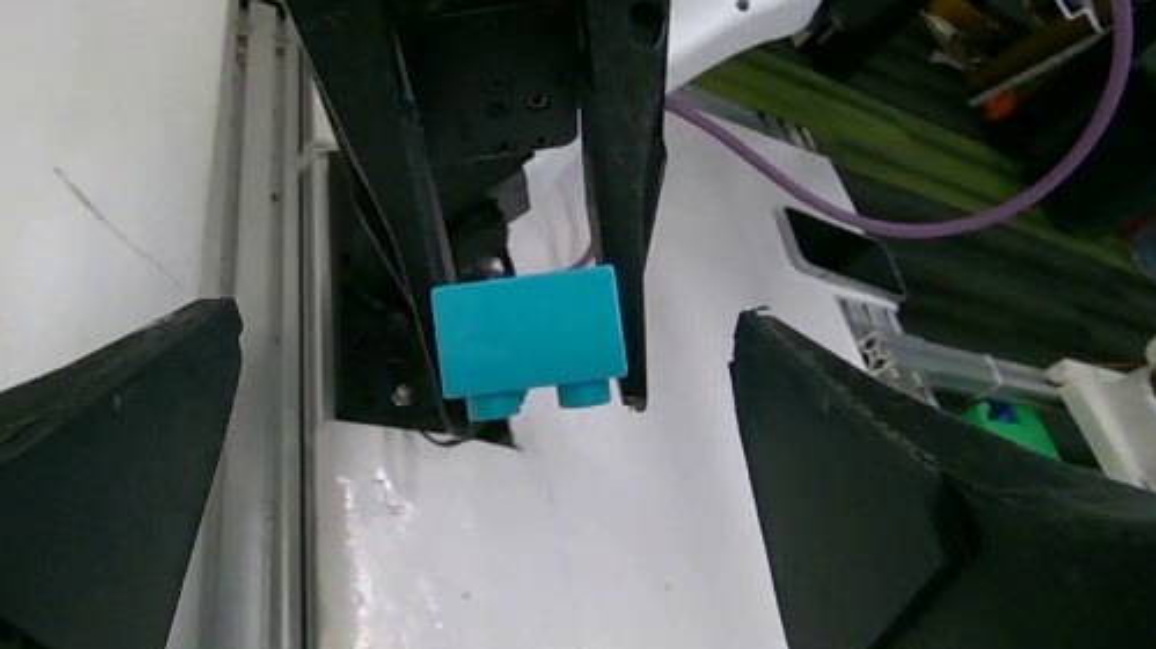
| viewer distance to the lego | 6 in |
